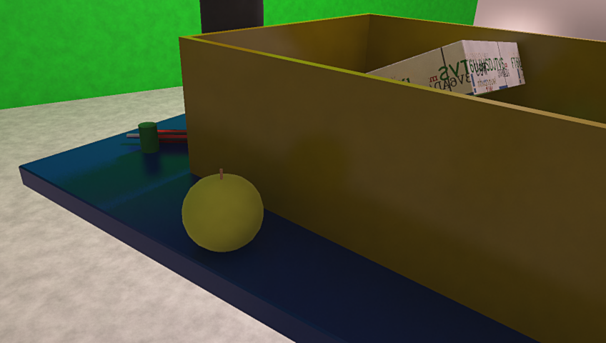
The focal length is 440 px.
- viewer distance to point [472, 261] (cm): 34.8
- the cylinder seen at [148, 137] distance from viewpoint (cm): 61.0
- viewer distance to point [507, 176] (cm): 30.9
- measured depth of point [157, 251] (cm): 43.9
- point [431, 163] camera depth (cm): 34.4
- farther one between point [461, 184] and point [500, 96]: point [500, 96]
